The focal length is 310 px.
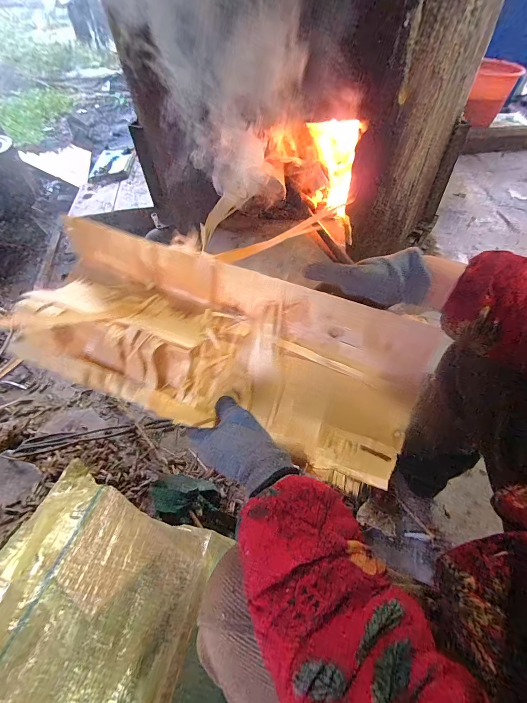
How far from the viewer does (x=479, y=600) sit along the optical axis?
25.8 cm

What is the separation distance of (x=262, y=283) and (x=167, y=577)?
475 millimetres

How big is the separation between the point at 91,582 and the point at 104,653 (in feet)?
0.287

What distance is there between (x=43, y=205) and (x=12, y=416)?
1094 mm

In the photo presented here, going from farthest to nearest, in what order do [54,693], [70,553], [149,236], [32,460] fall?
[149,236] > [32,460] > [70,553] > [54,693]

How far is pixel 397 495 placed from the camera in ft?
2.398

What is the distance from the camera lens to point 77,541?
509mm

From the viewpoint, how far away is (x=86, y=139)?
5.931 ft

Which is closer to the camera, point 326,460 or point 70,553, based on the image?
point 326,460

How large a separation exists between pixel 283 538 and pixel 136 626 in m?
0.339

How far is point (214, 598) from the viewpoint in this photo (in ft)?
1.024

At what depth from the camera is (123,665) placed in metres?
0.410

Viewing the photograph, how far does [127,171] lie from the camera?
1517 mm

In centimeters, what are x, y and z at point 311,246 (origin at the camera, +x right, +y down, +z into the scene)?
(11.6, -24.7, 73.0)

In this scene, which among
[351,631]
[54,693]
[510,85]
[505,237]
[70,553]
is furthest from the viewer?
[510,85]

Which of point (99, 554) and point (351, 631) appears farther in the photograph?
point (99, 554)

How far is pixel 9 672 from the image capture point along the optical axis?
1.245ft

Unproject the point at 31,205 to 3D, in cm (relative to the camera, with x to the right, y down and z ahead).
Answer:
(-104.5, -66.6, 146.6)

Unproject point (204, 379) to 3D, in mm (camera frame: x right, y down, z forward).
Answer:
(-84, 41, 464)

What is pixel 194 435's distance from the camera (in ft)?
1.336

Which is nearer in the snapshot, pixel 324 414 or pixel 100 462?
pixel 324 414

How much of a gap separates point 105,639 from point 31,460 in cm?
55.0

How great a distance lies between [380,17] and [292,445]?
2.563 ft
